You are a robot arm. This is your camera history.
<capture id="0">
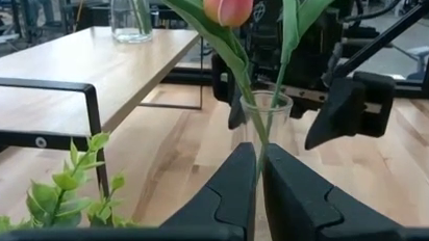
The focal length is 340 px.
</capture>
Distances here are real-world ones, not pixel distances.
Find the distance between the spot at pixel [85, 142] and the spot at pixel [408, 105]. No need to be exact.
701 millimeters.

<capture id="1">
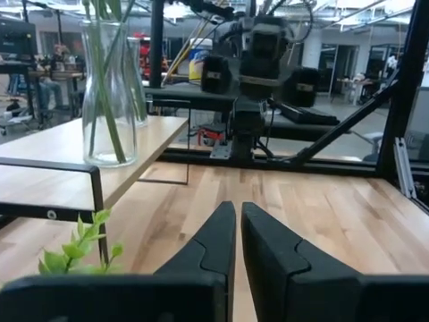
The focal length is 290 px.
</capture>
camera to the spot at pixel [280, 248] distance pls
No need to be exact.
68 millimeters.

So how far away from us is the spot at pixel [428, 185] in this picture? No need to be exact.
797 millimeters.

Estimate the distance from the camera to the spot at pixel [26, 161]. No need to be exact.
230 millimeters.

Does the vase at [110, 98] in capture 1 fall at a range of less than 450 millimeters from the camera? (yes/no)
Yes.

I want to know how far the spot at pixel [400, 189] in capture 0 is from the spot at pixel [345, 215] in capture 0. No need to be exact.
447 millimeters.

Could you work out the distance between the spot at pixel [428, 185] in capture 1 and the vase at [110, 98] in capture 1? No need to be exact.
864 millimeters.

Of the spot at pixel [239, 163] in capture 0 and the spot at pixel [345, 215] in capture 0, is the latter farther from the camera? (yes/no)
No.

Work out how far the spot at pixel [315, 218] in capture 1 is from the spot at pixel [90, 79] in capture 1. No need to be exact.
454 millimeters.

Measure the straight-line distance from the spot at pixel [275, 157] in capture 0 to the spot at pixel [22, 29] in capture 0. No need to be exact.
4197 millimeters.

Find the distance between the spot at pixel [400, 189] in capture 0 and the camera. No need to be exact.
441 millimeters.

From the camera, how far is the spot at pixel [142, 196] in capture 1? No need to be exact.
594 millimeters.

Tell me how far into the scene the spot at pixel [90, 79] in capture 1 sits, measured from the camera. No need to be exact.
314 millimeters.

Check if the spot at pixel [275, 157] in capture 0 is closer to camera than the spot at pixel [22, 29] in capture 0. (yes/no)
Yes.

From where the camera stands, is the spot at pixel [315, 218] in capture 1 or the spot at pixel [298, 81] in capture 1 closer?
The spot at pixel [298, 81] in capture 1.

